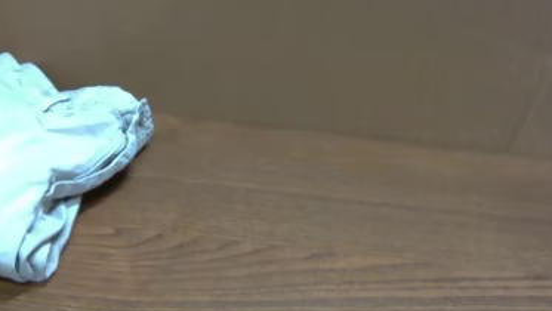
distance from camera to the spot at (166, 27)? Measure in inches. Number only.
21.9
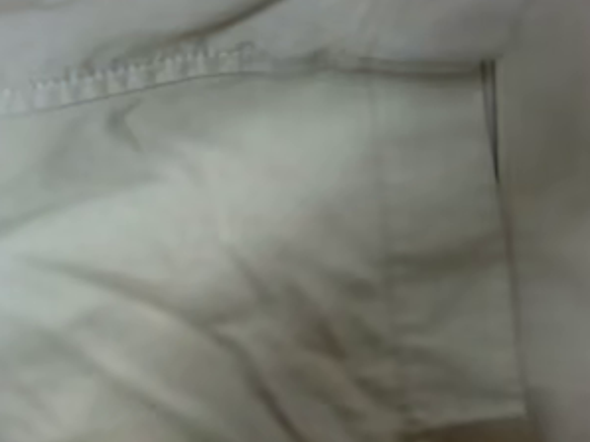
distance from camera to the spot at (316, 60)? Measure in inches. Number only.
7.0
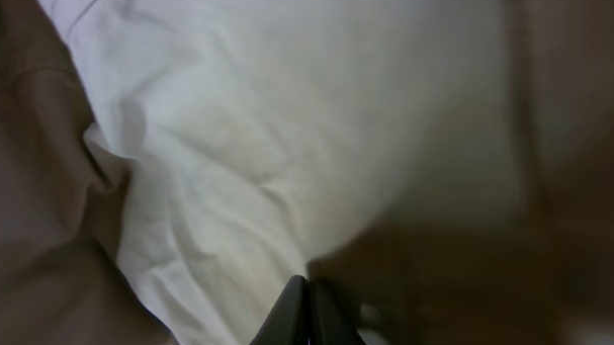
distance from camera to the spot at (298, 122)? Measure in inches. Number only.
3.7
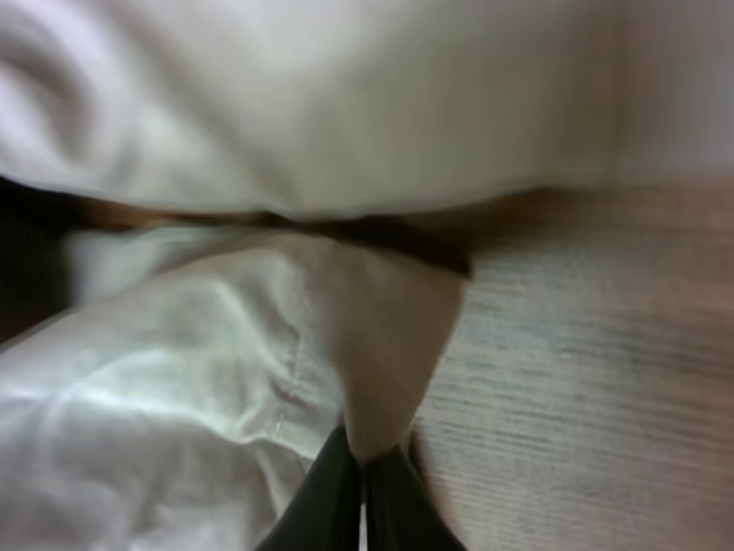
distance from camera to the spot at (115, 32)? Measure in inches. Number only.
4.6
